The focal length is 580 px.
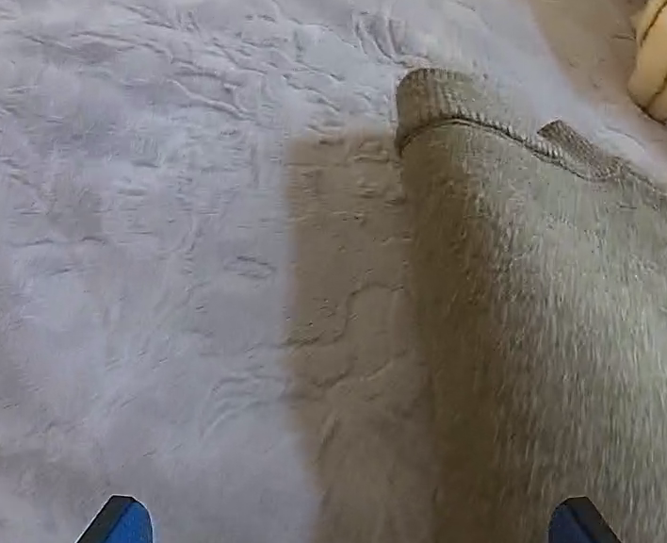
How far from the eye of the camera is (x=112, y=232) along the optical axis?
0.607 feet

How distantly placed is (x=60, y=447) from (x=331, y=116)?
0.506ft

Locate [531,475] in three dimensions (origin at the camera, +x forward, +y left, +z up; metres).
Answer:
(0.132, -0.049, -0.049)

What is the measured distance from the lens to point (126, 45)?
229mm

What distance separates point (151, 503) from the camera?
148 millimetres

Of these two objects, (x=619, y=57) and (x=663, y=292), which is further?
(x=619, y=57)

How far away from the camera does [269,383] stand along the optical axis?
17.0cm

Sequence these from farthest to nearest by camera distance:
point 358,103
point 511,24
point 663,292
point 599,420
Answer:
1. point 511,24
2. point 358,103
3. point 663,292
4. point 599,420

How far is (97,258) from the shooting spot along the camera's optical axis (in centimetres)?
18.0

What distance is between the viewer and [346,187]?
208 millimetres

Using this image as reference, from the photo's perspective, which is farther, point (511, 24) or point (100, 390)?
point (511, 24)

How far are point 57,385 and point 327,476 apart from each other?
0.085 m

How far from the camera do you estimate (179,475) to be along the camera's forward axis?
0.153m

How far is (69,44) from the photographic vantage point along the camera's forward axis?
22.5cm

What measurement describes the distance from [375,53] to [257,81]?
57 millimetres

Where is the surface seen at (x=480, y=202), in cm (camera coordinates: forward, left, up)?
(17.3, -4.4, 2.2)

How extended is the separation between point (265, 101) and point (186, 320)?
0.319ft

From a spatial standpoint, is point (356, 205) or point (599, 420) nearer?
point (599, 420)

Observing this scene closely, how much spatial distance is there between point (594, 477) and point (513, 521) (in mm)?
24

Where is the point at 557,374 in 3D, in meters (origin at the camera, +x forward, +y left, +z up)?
(0.144, -0.059, -0.026)

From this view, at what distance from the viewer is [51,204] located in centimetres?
18.6

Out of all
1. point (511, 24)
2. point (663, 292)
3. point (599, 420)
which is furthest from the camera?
point (511, 24)
